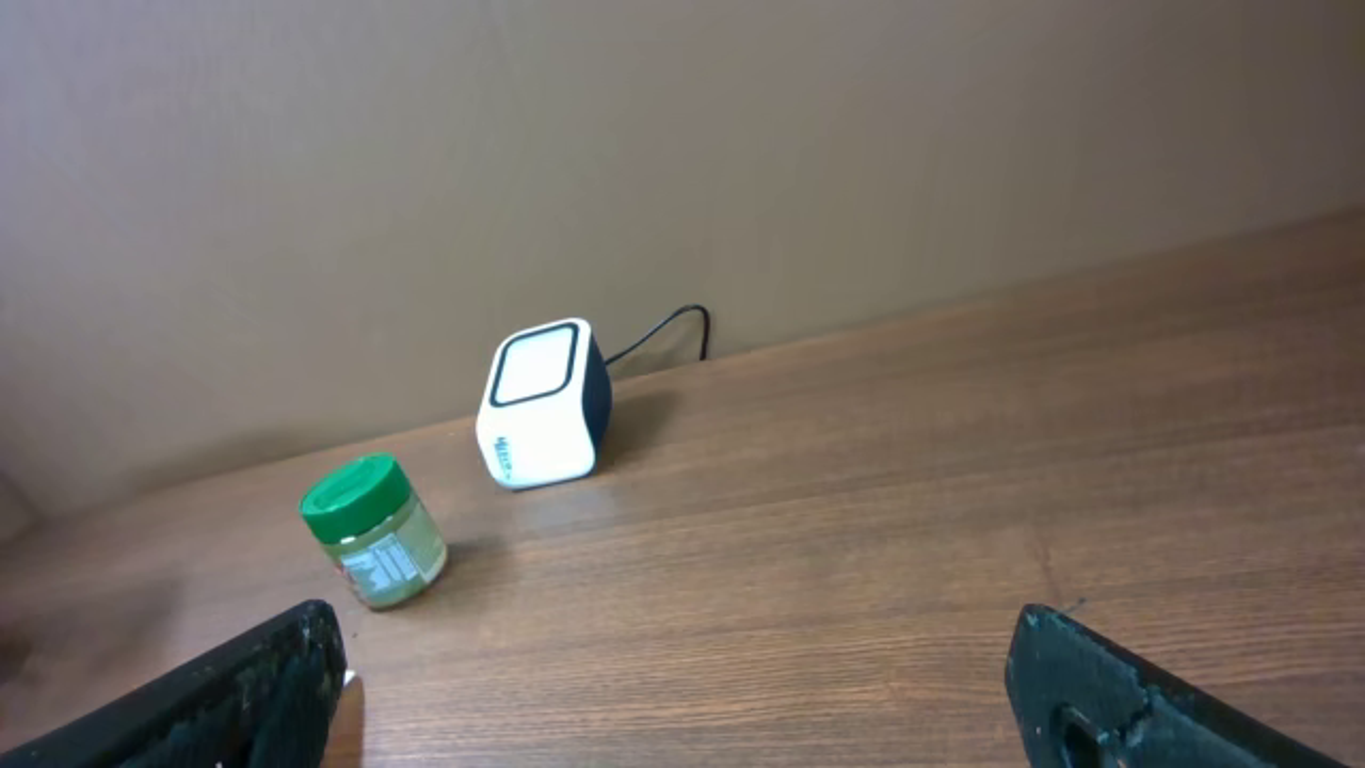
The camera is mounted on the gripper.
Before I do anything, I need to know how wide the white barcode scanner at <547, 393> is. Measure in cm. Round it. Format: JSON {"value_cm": 11}
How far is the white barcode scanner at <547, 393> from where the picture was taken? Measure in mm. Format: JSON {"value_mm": 523}
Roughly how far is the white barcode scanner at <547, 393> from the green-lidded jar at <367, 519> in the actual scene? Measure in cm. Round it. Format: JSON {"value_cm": 15}
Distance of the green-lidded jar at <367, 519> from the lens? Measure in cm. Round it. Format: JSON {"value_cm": 43}
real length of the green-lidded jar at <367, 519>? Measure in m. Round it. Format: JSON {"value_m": 0.10}
